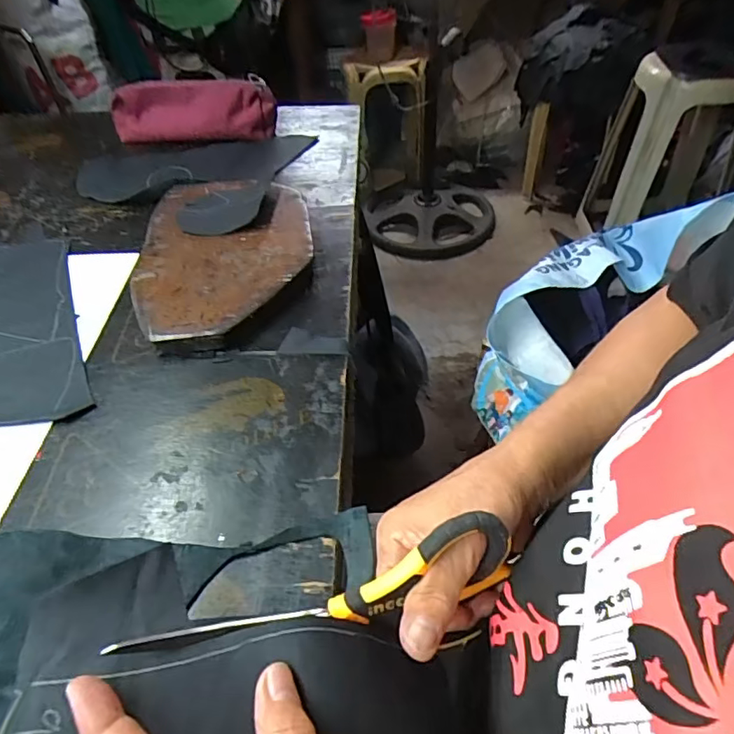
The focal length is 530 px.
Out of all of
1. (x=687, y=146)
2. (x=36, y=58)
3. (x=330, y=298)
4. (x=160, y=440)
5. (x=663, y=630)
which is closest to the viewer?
(x=663, y=630)

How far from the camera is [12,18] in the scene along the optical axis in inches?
66.23

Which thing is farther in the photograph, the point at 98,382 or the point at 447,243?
the point at 447,243

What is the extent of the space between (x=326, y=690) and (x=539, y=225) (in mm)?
1821

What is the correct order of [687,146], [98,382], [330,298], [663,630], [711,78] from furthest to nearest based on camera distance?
1. [687,146]
2. [711,78]
3. [330,298]
4. [98,382]
5. [663,630]

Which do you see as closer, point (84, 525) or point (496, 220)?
point (84, 525)

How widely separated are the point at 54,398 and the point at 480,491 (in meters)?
0.352

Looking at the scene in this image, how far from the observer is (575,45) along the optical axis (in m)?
1.458

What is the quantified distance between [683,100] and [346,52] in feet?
4.360

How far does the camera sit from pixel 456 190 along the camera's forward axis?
6.288 ft

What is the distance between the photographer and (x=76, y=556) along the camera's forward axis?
1.111 ft

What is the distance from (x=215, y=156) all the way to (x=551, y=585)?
0.688 metres

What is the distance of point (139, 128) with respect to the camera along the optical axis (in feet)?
2.537

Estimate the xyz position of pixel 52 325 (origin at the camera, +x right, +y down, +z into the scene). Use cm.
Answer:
(-29.6, -3.9, 50.0)

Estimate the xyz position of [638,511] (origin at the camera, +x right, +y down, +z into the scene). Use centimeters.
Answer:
(10.1, 5.4, 19.8)

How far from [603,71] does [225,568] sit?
1.705 metres

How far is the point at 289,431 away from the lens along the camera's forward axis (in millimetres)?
406

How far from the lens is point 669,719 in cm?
15.9

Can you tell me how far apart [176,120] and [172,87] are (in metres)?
0.044

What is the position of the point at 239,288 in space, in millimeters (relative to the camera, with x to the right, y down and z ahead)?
(-120, -74, 499)

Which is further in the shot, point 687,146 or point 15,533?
point 687,146

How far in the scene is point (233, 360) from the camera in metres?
0.464

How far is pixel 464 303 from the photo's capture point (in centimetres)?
160.7
